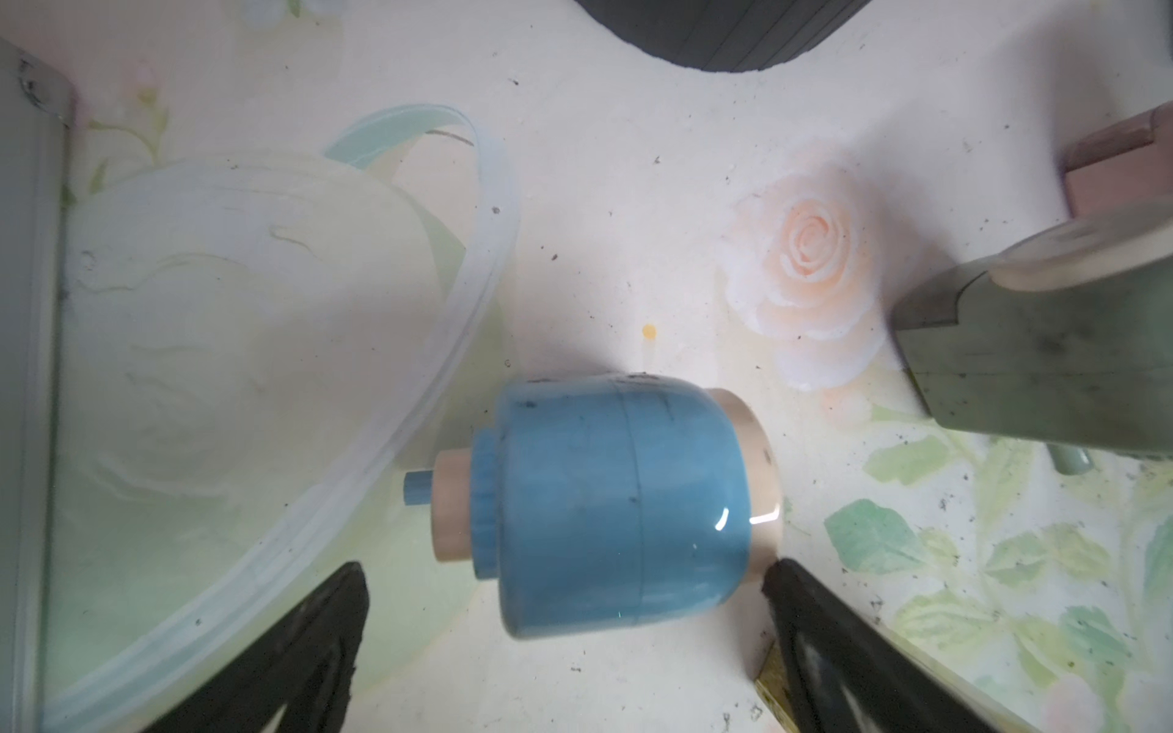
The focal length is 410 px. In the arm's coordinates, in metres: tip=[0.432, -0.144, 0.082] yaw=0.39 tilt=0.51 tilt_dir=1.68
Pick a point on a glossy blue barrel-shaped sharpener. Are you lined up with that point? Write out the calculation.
Glossy blue barrel-shaped sharpener: at (608, 502)
Going straight down, the gripper lands at: (574, 587)
Offset right in the image ≈ 0.006 m
Offset up in the image ≈ 0.021 m
Image right, in the arm's axes = (cos(yaw), sin(yaw)) = (cos(0.39), sin(0.39)) = (0.925, 0.380)
Image up, in the arm's axes = (-sin(yaw), cos(yaw)) = (-0.380, 0.925)
Move = offset right * image right + offset up * image up = 0.006 * (0.925, 0.380) + 0.021 * (-0.380, 0.925) = (-0.002, 0.022) m
Target = tip + move = (0.432, -0.144) + (-0.002, 0.022) = (0.430, -0.122) m
Distance to move = sqrt((-0.002)^2 + 0.022^2) = 0.022 m
Lined up (within 0.02 m)? 0.022 >= 0.02, so no
